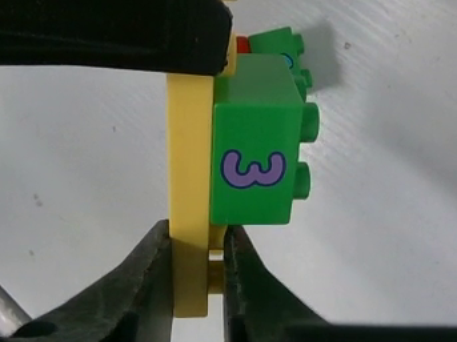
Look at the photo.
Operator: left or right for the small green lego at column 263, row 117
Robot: Right
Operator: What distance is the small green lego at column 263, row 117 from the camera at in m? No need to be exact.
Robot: 0.11 metres
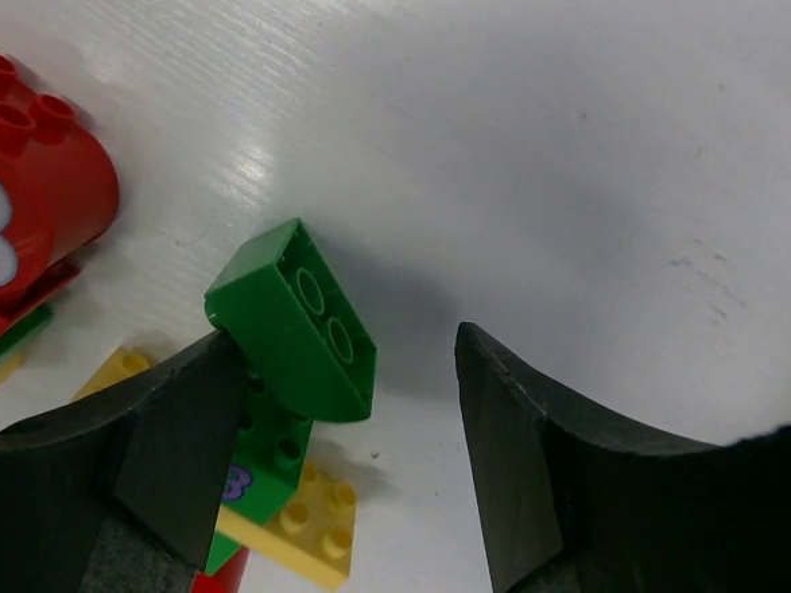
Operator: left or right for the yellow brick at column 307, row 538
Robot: Left
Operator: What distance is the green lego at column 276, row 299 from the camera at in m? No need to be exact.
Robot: 0.12 metres
